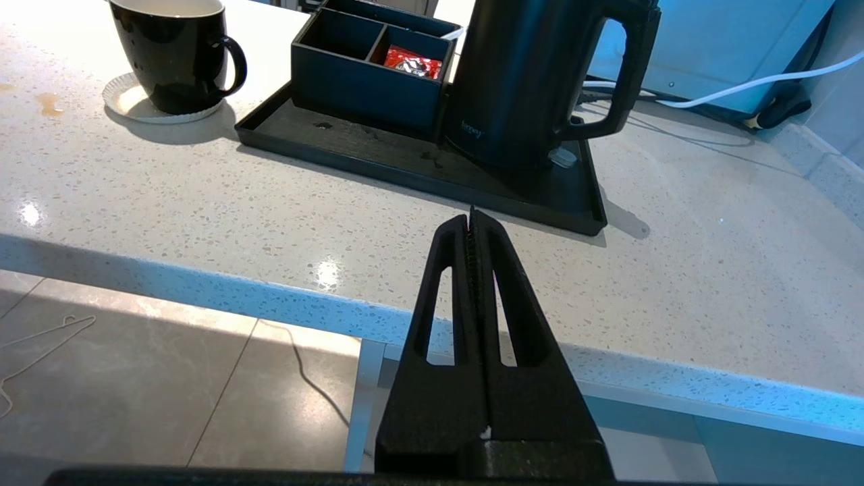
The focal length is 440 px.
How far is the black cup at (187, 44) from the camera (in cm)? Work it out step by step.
Actual span ≈ 9.0 cm
Edge pixels: (131, 68), (226, 29)
Span in pixels = √((226 − 131)² + (68 − 29)²) = 103 px
Depth = focal length × actual span / span in pixels = 440 × 9.0 / 103 = 38.4 cm
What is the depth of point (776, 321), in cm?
35.4
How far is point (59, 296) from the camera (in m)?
1.166
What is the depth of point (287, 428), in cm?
104.2
